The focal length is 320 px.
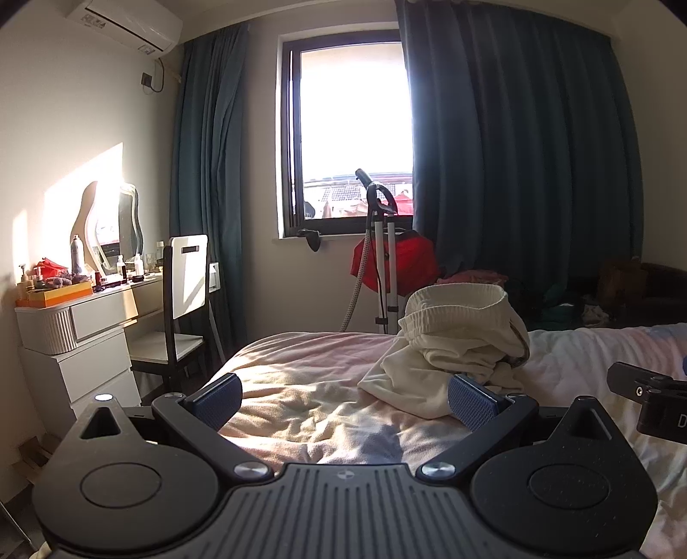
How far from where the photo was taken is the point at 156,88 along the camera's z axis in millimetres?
1474

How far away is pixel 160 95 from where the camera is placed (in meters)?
1.532

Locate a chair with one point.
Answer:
(185, 301)

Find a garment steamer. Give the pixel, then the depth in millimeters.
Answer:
(382, 258), 1251 millimeters

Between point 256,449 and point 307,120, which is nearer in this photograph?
point 256,449

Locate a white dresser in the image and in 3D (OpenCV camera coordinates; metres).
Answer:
(77, 344), at (-0.921, 0.155, 0.806)

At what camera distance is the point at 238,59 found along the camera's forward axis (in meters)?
1.591

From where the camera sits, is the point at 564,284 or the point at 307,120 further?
the point at 307,120

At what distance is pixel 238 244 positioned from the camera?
1.857 meters

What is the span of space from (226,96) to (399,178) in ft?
4.030

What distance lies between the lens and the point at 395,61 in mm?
1613

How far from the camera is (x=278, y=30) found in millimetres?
1582

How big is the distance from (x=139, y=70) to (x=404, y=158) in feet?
5.845

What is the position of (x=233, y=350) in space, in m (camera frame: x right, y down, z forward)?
(-0.738, 0.332, 1.993)

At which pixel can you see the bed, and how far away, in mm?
(301, 387), 549 mm

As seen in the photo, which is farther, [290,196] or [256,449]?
[290,196]

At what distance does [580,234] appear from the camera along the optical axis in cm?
148.5

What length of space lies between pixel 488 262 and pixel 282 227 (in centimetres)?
123.2

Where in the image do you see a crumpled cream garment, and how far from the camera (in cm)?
[455, 344], 50.0 cm

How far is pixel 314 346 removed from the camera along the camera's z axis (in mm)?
715

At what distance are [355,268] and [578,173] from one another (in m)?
1.441

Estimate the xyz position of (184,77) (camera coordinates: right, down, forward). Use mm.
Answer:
(-1136, -1559, 1640)
